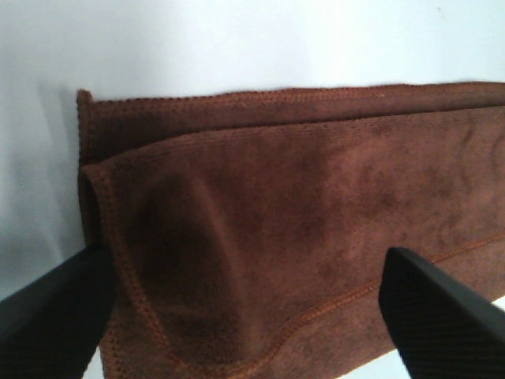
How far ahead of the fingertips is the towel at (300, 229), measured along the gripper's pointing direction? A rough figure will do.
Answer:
5 cm
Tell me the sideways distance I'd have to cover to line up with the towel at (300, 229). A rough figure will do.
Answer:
Right 2 cm
